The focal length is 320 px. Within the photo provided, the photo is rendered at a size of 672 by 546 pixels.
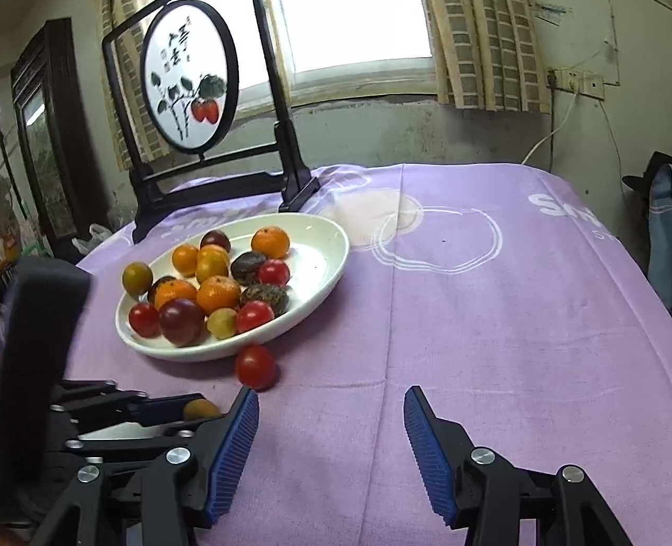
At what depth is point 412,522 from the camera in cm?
12.5

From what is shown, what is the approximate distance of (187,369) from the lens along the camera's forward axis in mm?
247

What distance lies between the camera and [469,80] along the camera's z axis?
683 mm

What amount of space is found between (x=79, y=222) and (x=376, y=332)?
1.724m

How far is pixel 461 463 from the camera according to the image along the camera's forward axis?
7.1 centimetres

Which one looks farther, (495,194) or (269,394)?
(495,194)

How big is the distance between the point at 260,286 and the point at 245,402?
182mm

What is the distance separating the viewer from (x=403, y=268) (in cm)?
31.0

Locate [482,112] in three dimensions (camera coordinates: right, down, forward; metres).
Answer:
(0.473, -0.537, 0.891)

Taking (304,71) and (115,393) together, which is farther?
(304,71)

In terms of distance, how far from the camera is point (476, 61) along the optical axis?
65.7 cm

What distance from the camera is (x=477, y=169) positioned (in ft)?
1.655

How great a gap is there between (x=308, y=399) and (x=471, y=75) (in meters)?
0.851

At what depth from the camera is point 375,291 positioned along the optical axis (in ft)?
0.961

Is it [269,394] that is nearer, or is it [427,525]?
[427,525]

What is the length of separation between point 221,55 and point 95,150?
4.809 ft

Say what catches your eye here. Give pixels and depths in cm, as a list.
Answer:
- black-framed screen (189, 76): 43.1 cm

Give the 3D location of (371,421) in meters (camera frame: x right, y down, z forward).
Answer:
(0.022, 0.091, 0.185)
